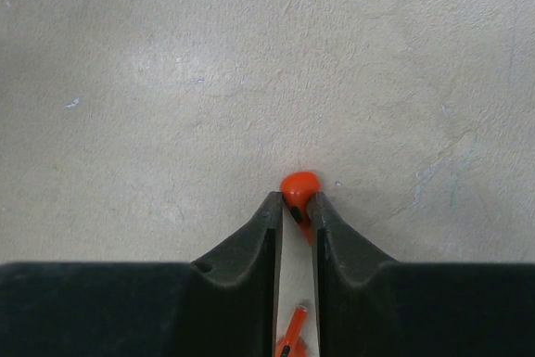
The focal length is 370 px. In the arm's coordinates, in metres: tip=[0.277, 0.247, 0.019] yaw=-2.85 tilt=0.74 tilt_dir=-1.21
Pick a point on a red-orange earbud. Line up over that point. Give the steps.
Red-orange earbud: at (299, 186)
Where the gripper would land: (297, 200)
Error right in the picture ≈ 0.001 m
Error up in the picture ≈ 0.006 m
Picture right, in the arm's axes = (cos(yaw), sin(yaw)) = (cos(-2.85), sin(-2.85)) = (-0.958, -0.287)
Picture up, in the arm's axes = (-sin(yaw), cos(yaw)) = (0.287, -0.958)
Move = error right × picture right + error up × picture up = 0.001 × (-0.958, -0.287) + 0.006 × (0.287, -0.958) = (0.001, -0.006) m
Target = tip + move = (0.277, 0.247) + (0.001, -0.006) = (0.278, 0.241) m
Distance to move = √(0.001² + (-0.006)²) = 0.006 m
Lined up already (within 0.02 m)? 0.006 < 0.02, so yes
